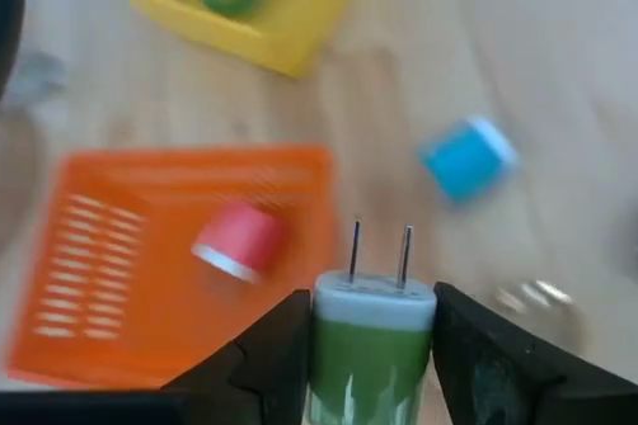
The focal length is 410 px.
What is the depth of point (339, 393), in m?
0.091
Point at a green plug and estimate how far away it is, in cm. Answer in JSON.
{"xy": [370, 362], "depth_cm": 9.0}
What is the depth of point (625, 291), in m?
0.176
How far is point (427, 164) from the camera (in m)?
0.188
